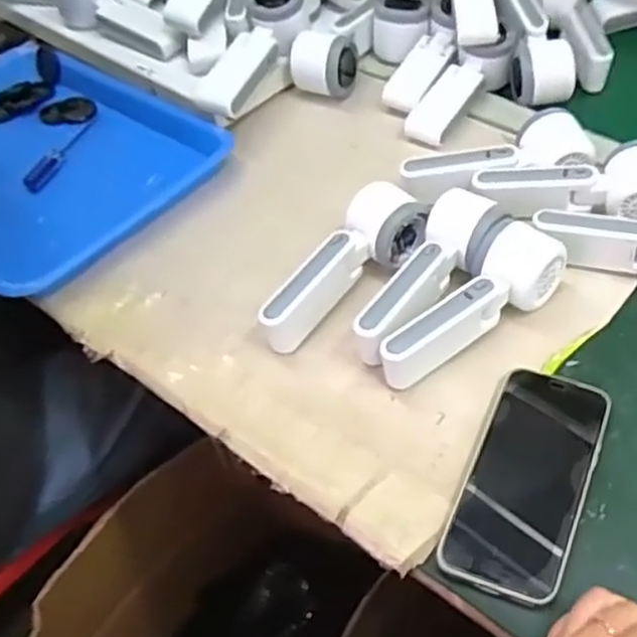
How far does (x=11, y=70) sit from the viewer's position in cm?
87.7

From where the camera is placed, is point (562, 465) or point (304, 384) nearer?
point (562, 465)

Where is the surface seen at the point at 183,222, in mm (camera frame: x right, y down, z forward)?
(-115, -82, 675)

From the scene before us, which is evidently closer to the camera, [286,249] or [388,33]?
[286,249]

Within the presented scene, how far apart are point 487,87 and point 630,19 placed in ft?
0.69

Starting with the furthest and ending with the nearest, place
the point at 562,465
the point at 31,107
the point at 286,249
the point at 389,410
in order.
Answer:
the point at 31,107
the point at 286,249
the point at 389,410
the point at 562,465

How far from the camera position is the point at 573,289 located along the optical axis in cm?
55.1

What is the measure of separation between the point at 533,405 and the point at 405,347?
3.86 inches

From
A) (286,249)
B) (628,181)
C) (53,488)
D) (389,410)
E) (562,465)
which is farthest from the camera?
(53,488)

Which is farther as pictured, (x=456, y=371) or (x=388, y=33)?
(x=388, y=33)

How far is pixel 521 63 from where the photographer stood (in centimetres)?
70.2

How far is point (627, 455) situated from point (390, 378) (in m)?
0.17

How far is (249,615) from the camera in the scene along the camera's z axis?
0.97m

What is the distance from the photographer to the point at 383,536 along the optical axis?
448mm

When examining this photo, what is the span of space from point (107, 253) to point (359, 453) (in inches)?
12.02

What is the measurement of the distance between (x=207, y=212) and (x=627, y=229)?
369mm

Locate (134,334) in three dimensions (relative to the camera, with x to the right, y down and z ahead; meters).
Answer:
(-0.141, 0.016, 0.599)

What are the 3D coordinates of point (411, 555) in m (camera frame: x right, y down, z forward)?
(0.060, 0.152, 0.437)

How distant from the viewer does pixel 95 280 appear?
64.6 centimetres

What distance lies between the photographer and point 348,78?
2.479 feet

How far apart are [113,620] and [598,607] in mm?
688

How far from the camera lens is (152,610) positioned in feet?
3.08

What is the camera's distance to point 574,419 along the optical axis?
18.12 inches
